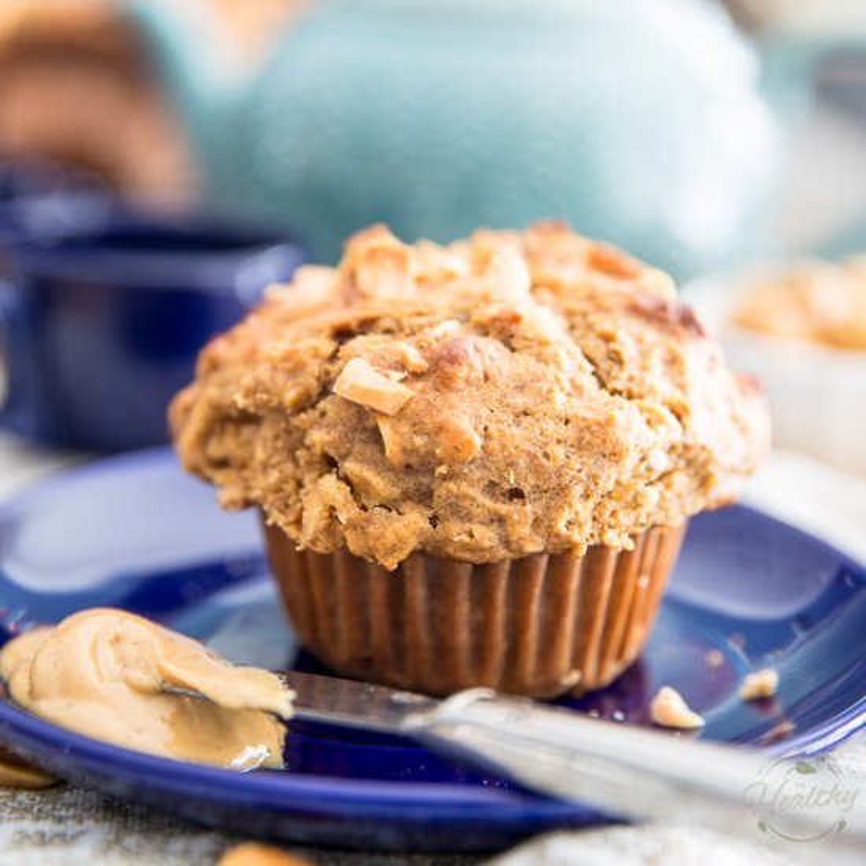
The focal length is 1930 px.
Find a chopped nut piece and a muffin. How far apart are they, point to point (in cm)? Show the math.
Chopped nut piece: at (370, 388), depth ~ 26.0 cm
Muffin: at (473, 455), depth ~ 25.7 cm
Difference across the image ~ 1.6 cm
Depth difference = 26.0 - 25.7 = 0.3 cm
Straight-line distance = sqrt(difference across the image**2 + depth difference**2) = sqrt(1.6**2 + 0.3**2) = 1.6 cm
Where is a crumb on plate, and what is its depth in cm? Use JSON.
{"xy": [674, 710], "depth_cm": 27.2}
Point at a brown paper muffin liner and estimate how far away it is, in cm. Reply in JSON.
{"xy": [477, 616], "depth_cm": 27.6}
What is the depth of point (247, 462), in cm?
28.1
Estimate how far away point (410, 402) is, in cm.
26.1
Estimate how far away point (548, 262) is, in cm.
30.0
